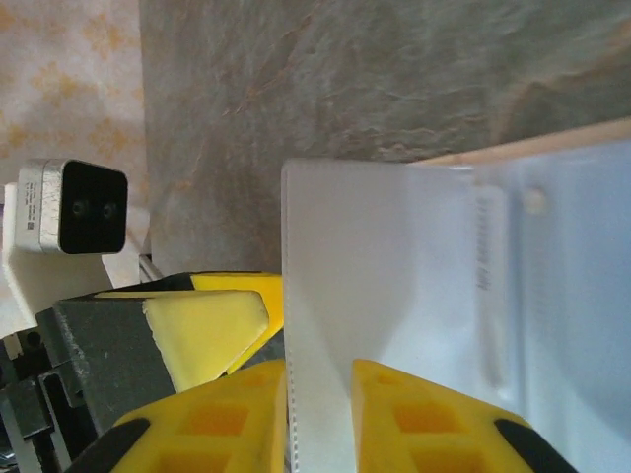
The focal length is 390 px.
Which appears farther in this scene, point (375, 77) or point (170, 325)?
point (375, 77)

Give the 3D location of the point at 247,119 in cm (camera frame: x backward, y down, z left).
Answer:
(-24.0, -7.1, 4.5)

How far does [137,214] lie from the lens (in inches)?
23.65

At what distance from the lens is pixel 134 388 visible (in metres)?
0.122

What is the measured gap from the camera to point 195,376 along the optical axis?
0.400ft

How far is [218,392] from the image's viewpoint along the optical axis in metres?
0.074

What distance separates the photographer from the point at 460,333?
4.52 inches

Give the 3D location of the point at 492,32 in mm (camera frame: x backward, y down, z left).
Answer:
(-106, -56, -48)

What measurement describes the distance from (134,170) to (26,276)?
47.5 cm

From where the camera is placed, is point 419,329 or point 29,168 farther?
point 29,168

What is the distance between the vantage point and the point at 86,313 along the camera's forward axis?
0.414 ft

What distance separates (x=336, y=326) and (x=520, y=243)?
0.178ft

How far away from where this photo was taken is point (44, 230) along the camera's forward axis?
162 millimetres

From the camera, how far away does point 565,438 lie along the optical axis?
0.309ft

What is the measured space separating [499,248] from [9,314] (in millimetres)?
651

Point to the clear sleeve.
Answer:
(395,275)

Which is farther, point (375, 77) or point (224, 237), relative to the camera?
point (224, 237)
